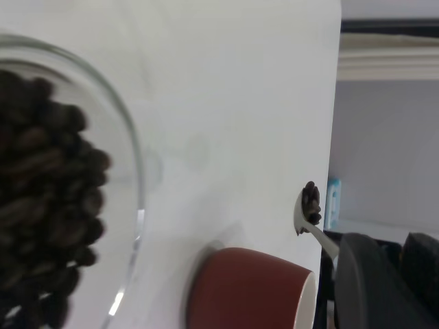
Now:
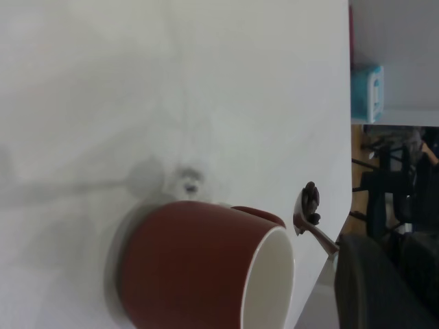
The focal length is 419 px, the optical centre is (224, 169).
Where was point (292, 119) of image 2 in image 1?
[292, 206]
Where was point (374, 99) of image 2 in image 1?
[332, 207]
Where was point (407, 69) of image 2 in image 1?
[361, 186]
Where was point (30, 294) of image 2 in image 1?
[149, 292]
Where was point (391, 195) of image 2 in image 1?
[333, 305]
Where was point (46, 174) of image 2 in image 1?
[174, 207]
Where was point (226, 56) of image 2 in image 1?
[265, 149]
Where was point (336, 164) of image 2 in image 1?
[312, 253]
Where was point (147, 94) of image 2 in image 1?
[225, 166]
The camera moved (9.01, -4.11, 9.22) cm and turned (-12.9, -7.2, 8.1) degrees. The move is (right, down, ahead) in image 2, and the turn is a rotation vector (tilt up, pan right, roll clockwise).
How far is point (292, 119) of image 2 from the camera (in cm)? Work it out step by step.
In image 1: (292, 206)
Lens distortion: small
With the camera's turn undone = (292, 206) rotated by (12.9, 7.2, -8.1) degrees = (346, 97)
Parallax in x = 346 − 292 = 54 px
Pixels from centre = 346 − 224 = 122 px
Depth = (focal length × move right − pixels from centre × move ahead) ÷ parallax = (419 × 9.01 − 122 × 9.22) ÷ 54 = (3775.19 − 1124.84) ÷ 54 = 2650.35 ÷ 54 = 49.1 cm
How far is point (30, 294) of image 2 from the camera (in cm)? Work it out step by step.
In image 1: (149, 292)
Lens distortion: small
With the camera's turn undone = (149, 292) rotated by (12.9, 7.2, -8.1) degrees = (215, 199)
Parallax in x = 215 − 30 = 185 px
Pixels from centre = 215 − 224 = -9 px
Depth = (focal length × move right − pixels from centre × move ahead) ÷ parallax = (419 × 9.01 − (-9) × 9.22) ÷ 185 = (3775.19 − (-82.98)) ÷ 185 = 3858.17 ÷ 185 = 20.9 cm
